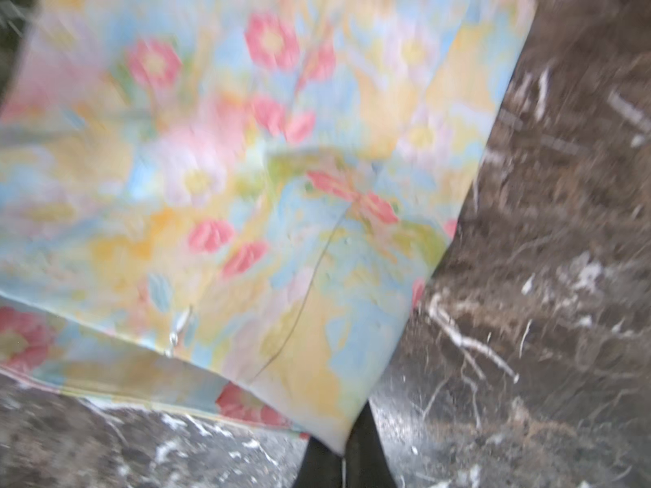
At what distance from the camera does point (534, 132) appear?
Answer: Measured from the camera, point (534, 132) is 21.9cm away.
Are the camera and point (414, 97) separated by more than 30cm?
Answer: No.
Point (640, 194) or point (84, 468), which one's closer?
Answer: Of point (84, 468) and point (640, 194), nearest the camera position is point (640, 194).
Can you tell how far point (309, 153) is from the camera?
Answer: Relative to the camera, point (309, 153) sits at a depth of 21.4cm.
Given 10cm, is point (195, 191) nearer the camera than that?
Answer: No.
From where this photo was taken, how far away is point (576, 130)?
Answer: Measured from the camera, point (576, 130) is 21.5cm away.
